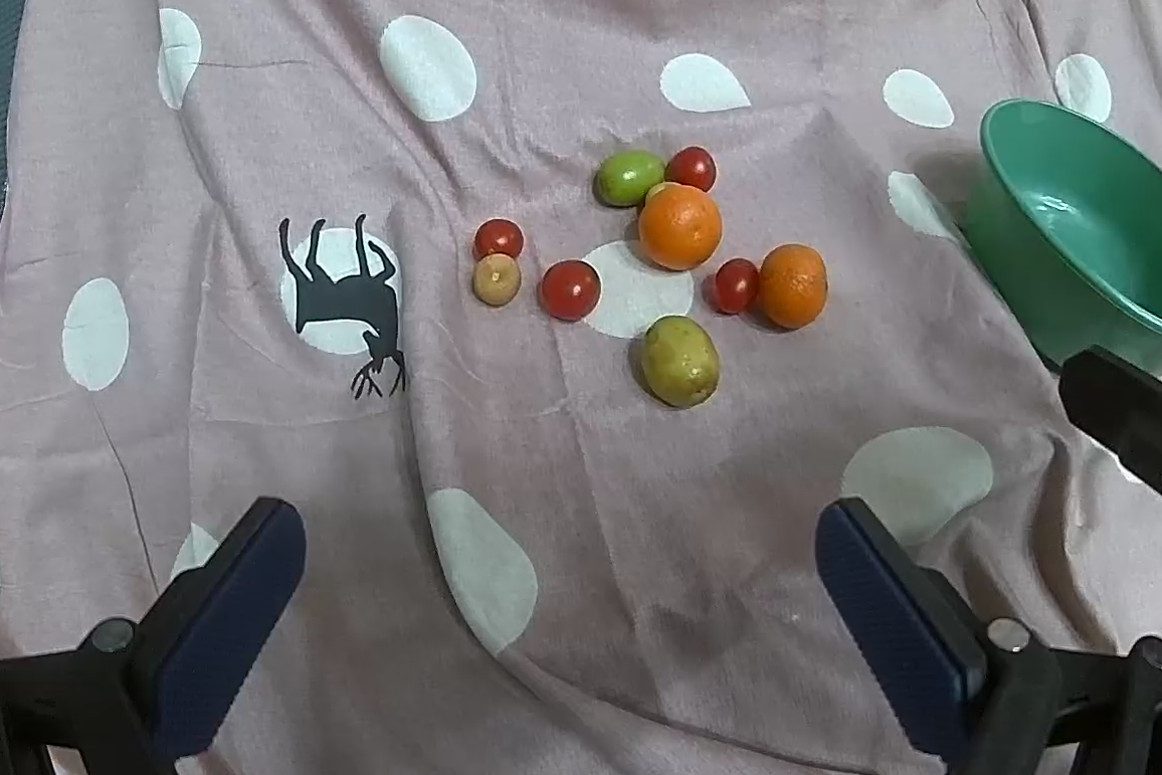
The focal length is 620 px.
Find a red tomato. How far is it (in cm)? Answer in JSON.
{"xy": [568, 291], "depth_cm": 30.9}
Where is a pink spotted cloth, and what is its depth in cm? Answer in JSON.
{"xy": [563, 703], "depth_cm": 18.2}
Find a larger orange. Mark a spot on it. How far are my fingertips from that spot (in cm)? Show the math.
Where the fingertips would meet: at (566, 488), depth ≈ 13.1 cm
Larger orange: at (680, 222), depth ≈ 31.3 cm
Forward = object depth - fingertip depth = 31.3 - 13.1 = 18.2 cm
Right of the fingertips ≈ 5.9 cm
Down from the fingertips ≈ -8.9 cm
Straight-line distance = sqrt(forward^2 + right^2 + down^2) = sqrt(18.2^2 + 5.9^2 + (-8.9)^2) = 21.1 cm
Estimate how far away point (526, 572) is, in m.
0.222
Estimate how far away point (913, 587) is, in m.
0.076
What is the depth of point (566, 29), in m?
0.385
